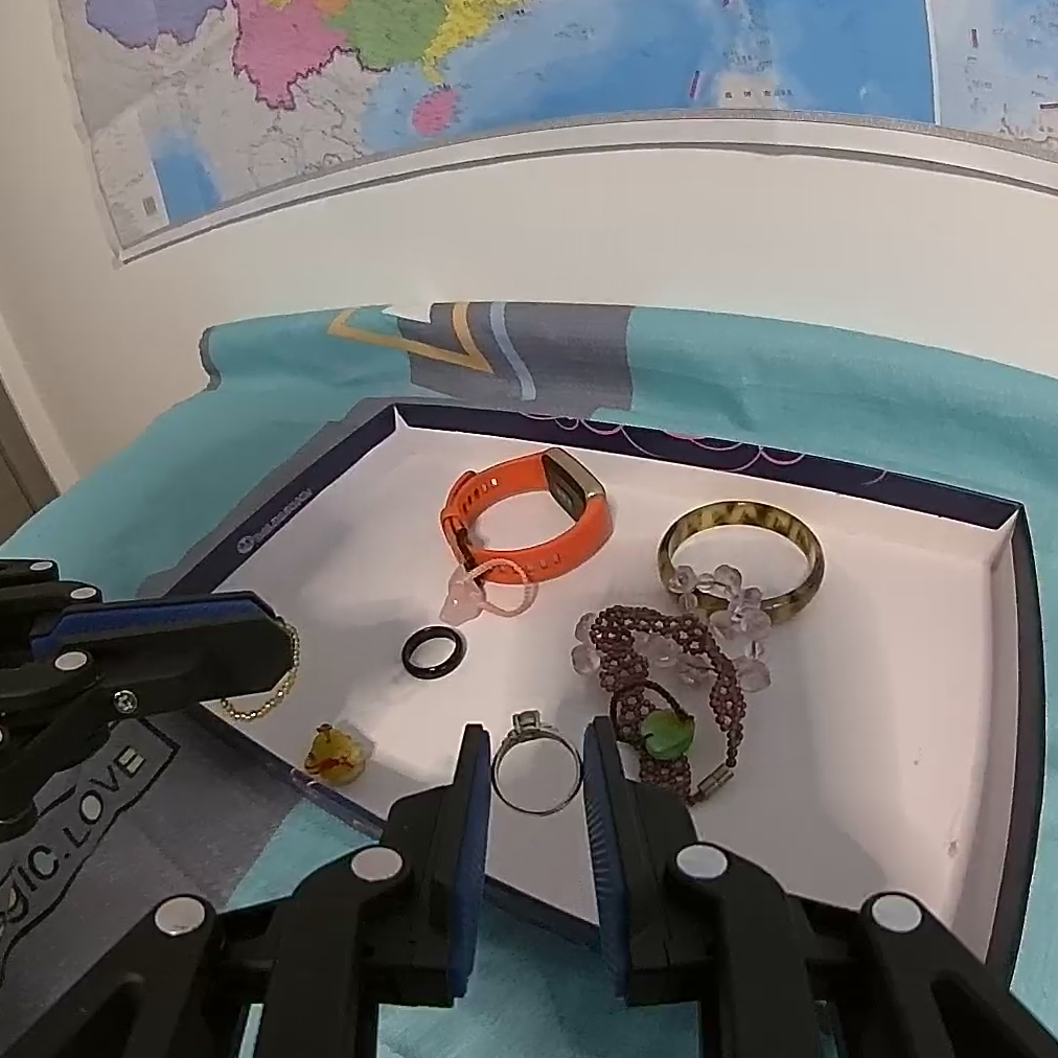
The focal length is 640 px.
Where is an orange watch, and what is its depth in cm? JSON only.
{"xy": [555, 473], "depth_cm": 26.2}
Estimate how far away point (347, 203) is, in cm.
38.2
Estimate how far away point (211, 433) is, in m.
0.428
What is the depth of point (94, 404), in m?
0.854
